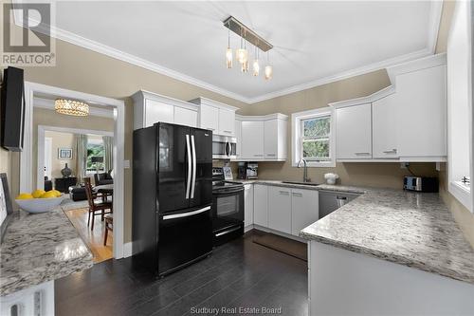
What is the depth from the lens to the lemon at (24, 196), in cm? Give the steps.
Edges: (16, 198), (33, 197)
True span across the view ≈ 12.1 cm
Apparent span = √((33 - 16)² + (198 - 197)²) = 17 px
Focal length ≈ 200 px
Depth = focal length × true span / apparent span = 200 × 12.1 / 17 = 142.4 cm
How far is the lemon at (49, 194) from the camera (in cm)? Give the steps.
Edges: (39, 196), (58, 194)
True span across the view ≈ 14.3 cm
Apparent span = √((58 - 39)² + (196 - 194)²) = 19 px
Depth = focal length × true span / apparent span = 200 × 14.3 / 19 = 150.5 cm
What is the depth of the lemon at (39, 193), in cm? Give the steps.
Edges: (31, 193), (45, 193)
True span across the view ≈ 10.3 cm
Apparent span = 45 - 31 = 14 px
Depth = focal length × true span / apparent span = 200 × 10.3 / 14 = 147.1 cm
